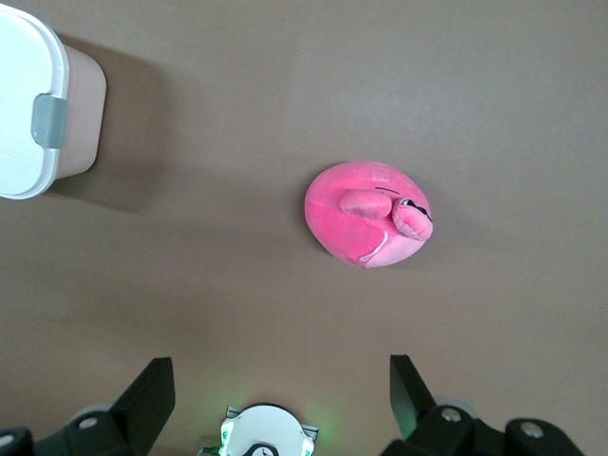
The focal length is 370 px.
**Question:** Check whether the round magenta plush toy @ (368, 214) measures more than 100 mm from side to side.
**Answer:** yes

